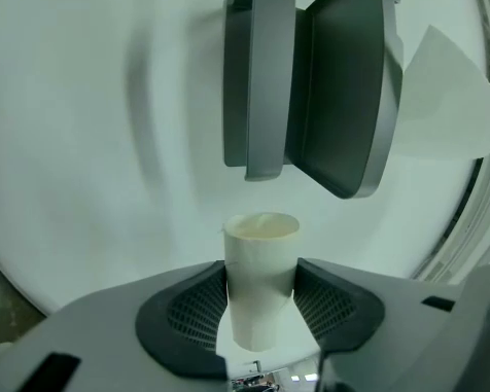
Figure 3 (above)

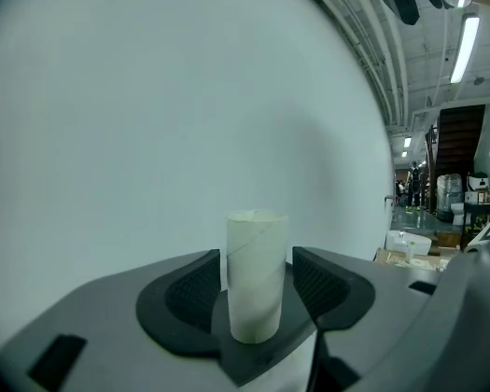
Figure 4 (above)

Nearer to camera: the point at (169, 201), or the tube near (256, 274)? tube near (256, 274)
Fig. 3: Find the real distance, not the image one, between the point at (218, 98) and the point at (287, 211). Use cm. 15.8
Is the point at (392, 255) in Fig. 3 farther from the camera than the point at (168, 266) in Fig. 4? yes
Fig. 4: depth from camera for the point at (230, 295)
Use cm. 9.4
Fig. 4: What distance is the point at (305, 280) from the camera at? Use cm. 7.3
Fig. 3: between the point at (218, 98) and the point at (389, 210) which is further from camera point at (389, 210)
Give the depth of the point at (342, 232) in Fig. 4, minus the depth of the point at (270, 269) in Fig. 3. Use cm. 26.5
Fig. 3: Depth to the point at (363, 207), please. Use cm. 23.8
